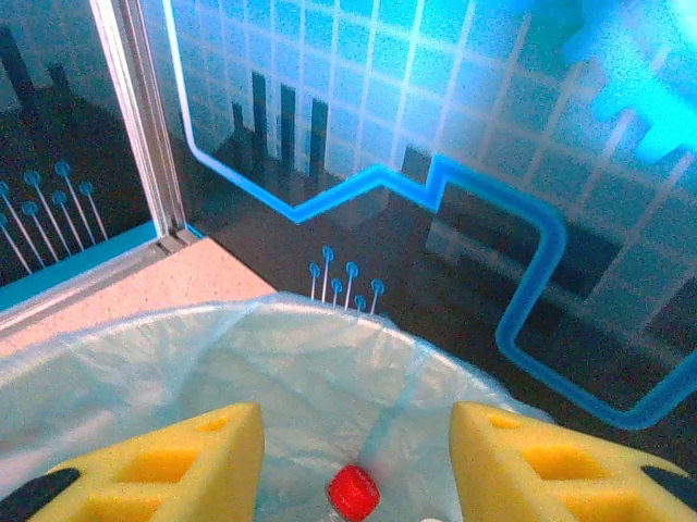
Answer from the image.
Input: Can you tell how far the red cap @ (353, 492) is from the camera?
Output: 25.6 centimeters
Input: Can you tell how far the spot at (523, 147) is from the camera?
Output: 28.8 centimeters
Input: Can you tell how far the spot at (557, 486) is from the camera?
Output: 5.8 centimeters
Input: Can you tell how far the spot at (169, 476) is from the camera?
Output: 7.1 centimeters
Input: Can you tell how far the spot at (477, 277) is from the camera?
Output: 36.7 centimeters
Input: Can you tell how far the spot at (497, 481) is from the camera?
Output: 6.6 centimeters
